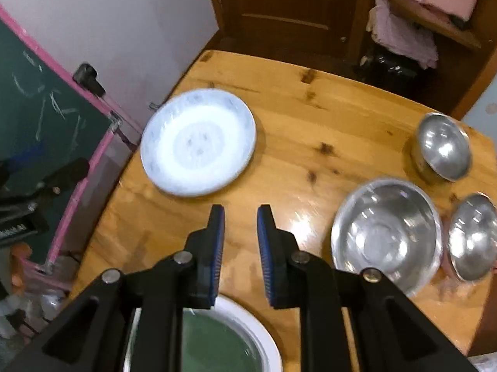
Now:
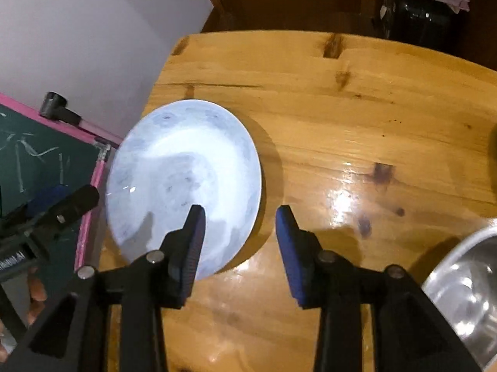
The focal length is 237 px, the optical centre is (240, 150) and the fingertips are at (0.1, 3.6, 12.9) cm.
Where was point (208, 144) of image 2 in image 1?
[222, 118]
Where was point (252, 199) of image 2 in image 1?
[246, 153]
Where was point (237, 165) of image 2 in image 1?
[239, 132]
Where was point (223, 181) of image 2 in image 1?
[228, 140]
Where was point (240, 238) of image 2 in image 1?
[234, 174]
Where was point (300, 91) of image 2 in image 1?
[282, 98]
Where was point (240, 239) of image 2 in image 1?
[234, 175]
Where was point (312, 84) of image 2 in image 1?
[290, 95]
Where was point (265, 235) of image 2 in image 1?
[250, 175]
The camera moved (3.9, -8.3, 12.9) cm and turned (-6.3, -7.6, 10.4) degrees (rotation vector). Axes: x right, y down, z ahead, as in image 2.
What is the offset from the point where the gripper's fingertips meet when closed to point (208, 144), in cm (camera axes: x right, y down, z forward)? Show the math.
Match in image 1: (222, 118)
Lens distortion: small
With the camera's turn undone = (222, 118) rotated by (6.3, 7.6, -10.4) degrees = (245, 92)
Parallax in y = 92 - 144 = -52 px
Pixels from centre = 92 - 150 = -58 px
Depth = (focal length · move down - pixels from centre · move ahead) / parallax = (237 · (-8.3) - (-58) · 12.9) / (-52) = (-1967.1 - (-748.2)) / (-52) = -1218.9 / (-52) = 23.4 cm
Right of the camera = (x - centre x) · depth / focal length = (208 - 240) · 23.4 / 237 = -3.2 cm
Down from the camera = (y - centre y) · depth / focal length = (144 - 150) · 23.4 / 237 = -0.6 cm
Offset = (right, down, depth) - fingertips = (-3.2, -0.6, 23.4) - (0.1, 3.6, 12.9) = (-3.3, -4.2, 10.5) cm
Is that point where the fingertips would close? no
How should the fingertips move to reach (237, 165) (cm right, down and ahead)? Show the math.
Match in image 1: (239, 132)
Lens distortion: small
With the camera's turn undone = (239, 132) rotated by (6.3, 7.6, -10.4) degrees = (265, 103)
Parallax in y = 103 - 165 = -62 px
Pixels from centre = 103 - 150 = -47 px
Depth = (focal length · move down - pixels from centre · move ahead) / parallax = (237 · (-8.3) - (-47) · 12.9) / (-62) = (-1967.1 - (-606.3)) / (-62) = -1360.8 / (-62) = 21.9 cm
Right of the camera = (x - centre x) · depth / focal length = (237 - 240) · 21.9 / 237 = -0.3 cm
Down from the camera = (y - centre y) · depth / focal length = (165 - 150) · 21.9 / 237 = 1.4 cm
Offset = (right, down, depth) - fingertips = (-0.3, 1.4, 21.9) - (0.1, 3.6, 12.9) = (-0.4, -2.2, 9.0) cm
Is that point where the fingertips would close? no
